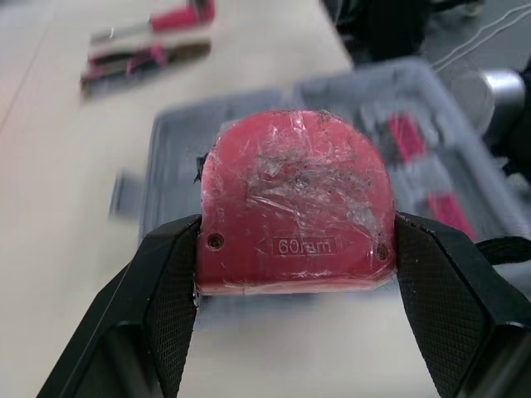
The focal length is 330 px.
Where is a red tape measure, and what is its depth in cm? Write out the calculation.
Location: (294, 204)
Edge pixels: (201, 203), (393, 200)
Span in the image = sqrt((393 - 201)**2 + (203 - 200)**2) = 192 px
True span ~ 5.7 cm
Distance from the camera = focal length * true span / span in the image = 330 * 5.7 / 192 = 9.8 cm
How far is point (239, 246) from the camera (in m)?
0.090
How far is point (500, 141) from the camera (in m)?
0.366
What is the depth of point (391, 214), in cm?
9.6
